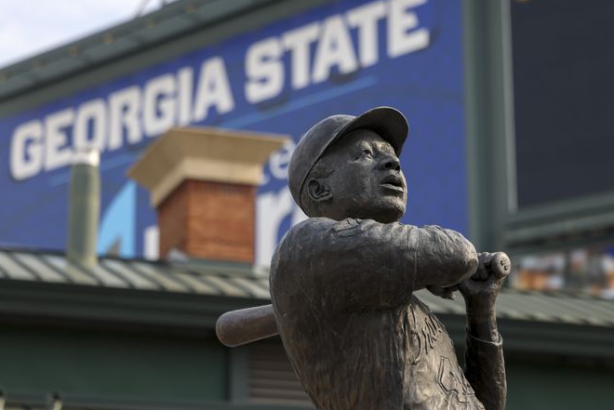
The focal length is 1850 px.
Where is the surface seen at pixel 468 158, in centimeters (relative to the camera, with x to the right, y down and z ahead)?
(259, -75, 2958)

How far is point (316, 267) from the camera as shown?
5.42 meters

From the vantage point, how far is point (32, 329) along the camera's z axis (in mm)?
17075

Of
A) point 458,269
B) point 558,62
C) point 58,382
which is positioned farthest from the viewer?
point 558,62

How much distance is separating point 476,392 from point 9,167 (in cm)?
3283

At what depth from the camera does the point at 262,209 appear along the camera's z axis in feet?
104

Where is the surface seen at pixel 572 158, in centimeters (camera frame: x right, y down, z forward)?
(398, -70, 2758)

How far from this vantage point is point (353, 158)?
18.5 feet

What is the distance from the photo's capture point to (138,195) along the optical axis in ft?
112

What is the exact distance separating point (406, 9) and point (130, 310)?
15.4 metres

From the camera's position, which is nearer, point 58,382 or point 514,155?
point 58,382

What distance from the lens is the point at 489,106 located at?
29.4 metres

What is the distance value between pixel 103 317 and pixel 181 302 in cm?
73

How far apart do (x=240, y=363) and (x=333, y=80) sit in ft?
48.7

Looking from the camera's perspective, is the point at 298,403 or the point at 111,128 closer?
the point at 298,403

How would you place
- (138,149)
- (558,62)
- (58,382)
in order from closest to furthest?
1. (58,382)
2. (558,62)
3. (138,149)

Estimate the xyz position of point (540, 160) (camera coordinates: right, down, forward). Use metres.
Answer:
(3.56, -0.68, 28.18)

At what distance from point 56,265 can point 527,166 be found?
38.4 feet

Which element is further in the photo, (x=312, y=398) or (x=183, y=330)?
(x=183, y=330)

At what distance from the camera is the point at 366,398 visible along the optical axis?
17.7 feet

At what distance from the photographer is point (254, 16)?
3388 centimetres

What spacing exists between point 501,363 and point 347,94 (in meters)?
26.0

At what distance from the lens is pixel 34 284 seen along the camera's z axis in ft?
54.5
